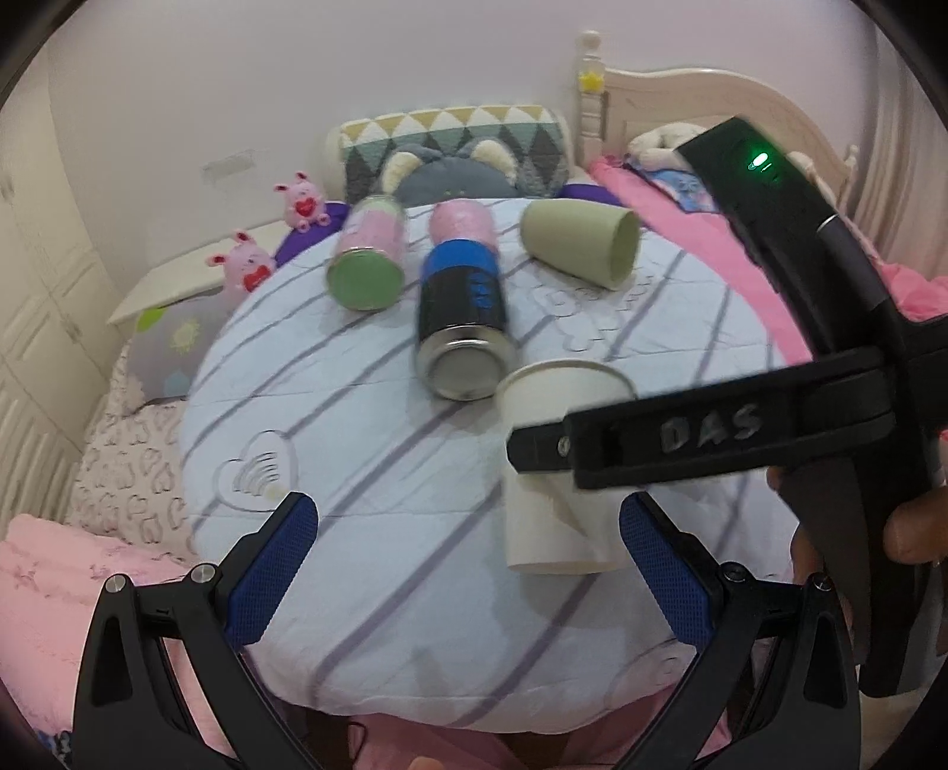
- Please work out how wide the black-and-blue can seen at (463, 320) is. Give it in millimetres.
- roughly 54 mm
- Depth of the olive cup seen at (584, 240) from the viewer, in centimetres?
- roughly 27.9 cm
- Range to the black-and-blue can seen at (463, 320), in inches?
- roughly 7.8 in
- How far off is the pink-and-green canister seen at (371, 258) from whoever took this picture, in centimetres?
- roughly 26.8 cm
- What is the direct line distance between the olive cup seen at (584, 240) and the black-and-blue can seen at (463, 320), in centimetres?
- roughly 15.6 cm
